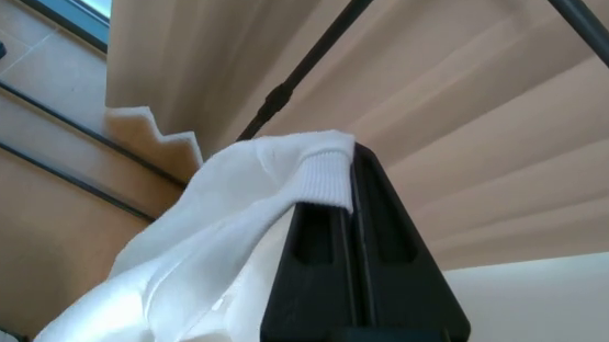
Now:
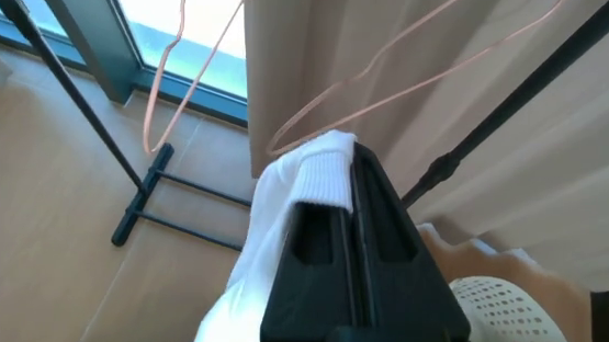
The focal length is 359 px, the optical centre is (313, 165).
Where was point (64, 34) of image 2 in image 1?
out of view
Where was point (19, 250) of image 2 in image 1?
out of view
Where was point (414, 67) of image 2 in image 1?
[283, 17]
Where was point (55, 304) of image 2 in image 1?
out of view
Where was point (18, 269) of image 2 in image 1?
out of view
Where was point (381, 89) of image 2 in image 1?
[251, 34]
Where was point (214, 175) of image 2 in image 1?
[55, 94]
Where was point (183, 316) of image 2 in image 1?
out of view
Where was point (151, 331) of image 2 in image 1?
out of view
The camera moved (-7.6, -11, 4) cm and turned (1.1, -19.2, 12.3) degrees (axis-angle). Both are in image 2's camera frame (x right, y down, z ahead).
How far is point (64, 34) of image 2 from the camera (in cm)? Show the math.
Match in image 1: out of view, so can't triangulate
Depth ≈ 144.2 cm
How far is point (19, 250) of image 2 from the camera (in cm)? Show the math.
Match in image 1: out of view, so can't triangulate
Depth ≈ 118.3 cm
